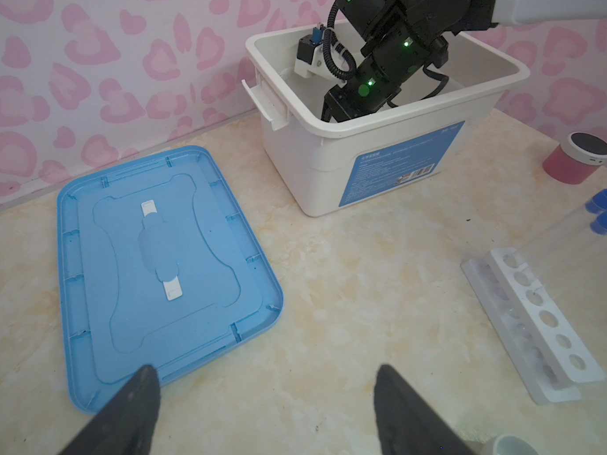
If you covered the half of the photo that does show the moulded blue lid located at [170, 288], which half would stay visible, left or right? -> Right
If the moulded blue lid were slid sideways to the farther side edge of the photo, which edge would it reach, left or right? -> Right
